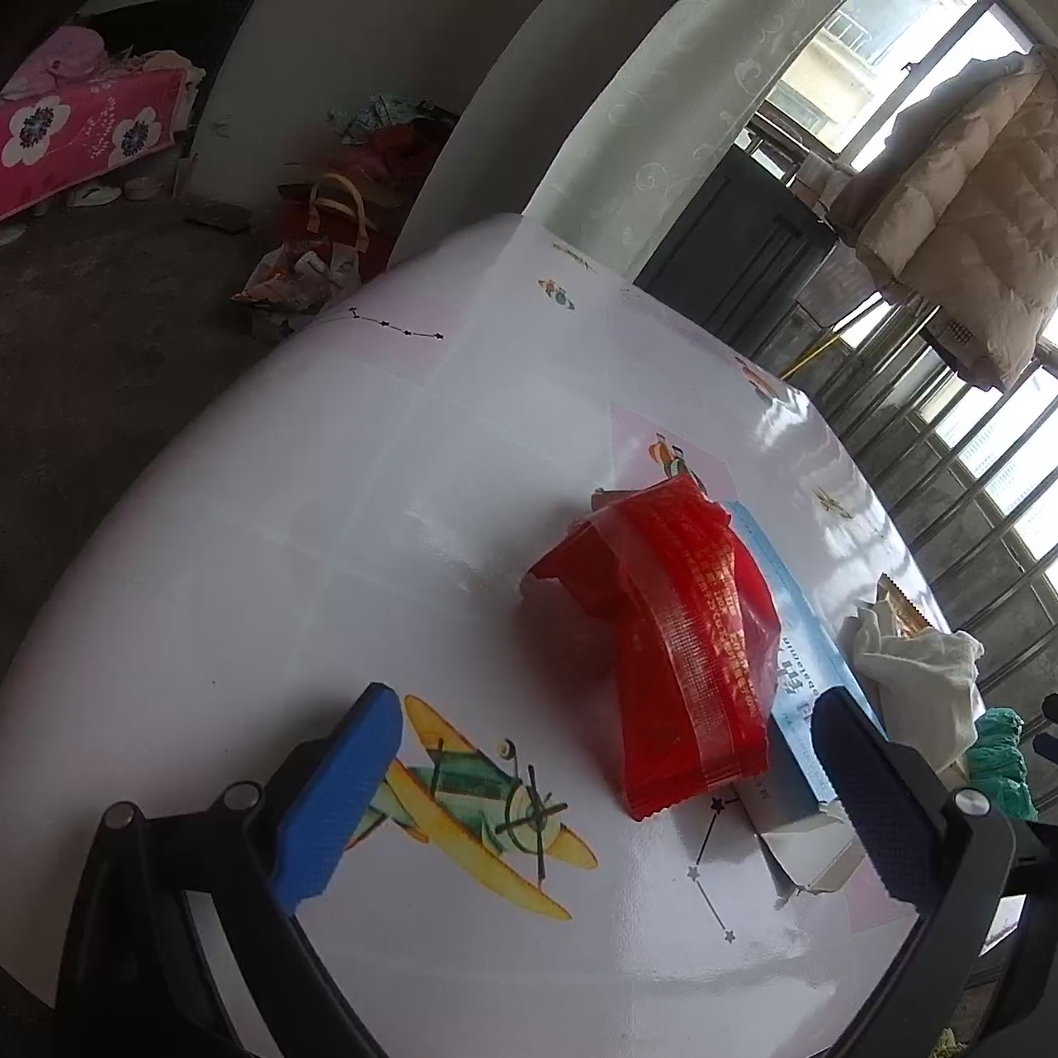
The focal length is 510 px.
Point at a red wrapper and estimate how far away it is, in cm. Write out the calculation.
Pixel: (658, 564)
Edges: (615, 499), (731, 780)
Apparent span = sqrt((731 - 615)^2 + (780 - 499)^2) = 304 px
Physical span ≈ 9.0 cm
Depth = focal length * physical span / apparent span = 510 * 9.0 / 304 = 15.1 cm
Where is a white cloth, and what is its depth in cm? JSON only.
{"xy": [923, 676], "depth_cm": 20.9}
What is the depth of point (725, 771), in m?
0.130
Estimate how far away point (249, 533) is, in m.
0.119
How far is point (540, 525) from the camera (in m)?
0.192
